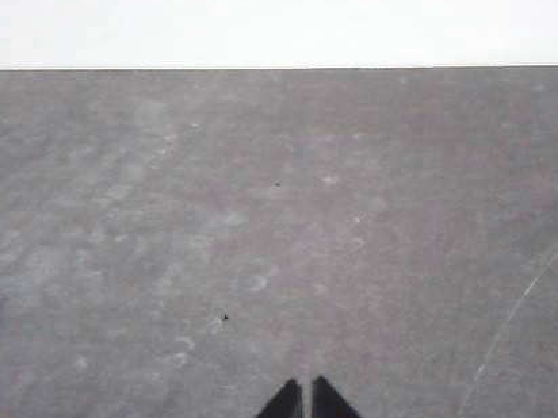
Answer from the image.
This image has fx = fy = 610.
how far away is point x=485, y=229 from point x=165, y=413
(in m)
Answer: Somewhere around 0.233 m.
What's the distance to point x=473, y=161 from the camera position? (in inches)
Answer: Approximately 18.8 in.
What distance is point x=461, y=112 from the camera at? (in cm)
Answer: Maybe 56.6 cm.
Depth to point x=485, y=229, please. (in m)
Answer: Its depth is about 0.390 m.
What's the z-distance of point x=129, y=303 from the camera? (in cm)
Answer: It's 34.4 cm away.
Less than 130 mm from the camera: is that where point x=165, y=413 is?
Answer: No.
